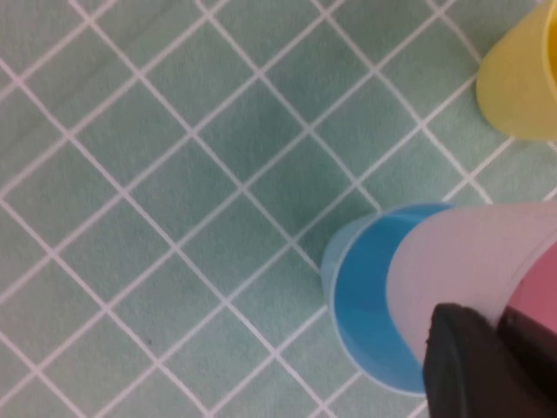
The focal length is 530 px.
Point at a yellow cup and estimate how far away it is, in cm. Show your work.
Location: (517, 76)
Opposite edges: (516, 25), (516, 137)
Size in the image = 137 - 25 = 112 px
True size ≈ 5.6 cm
Distance from the camera = focal length · true size / size in the image = 530 · 5.6 / 112 = 26.5 cm
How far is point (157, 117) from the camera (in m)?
0.29
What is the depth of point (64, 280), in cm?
29.0
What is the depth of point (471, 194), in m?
0.29
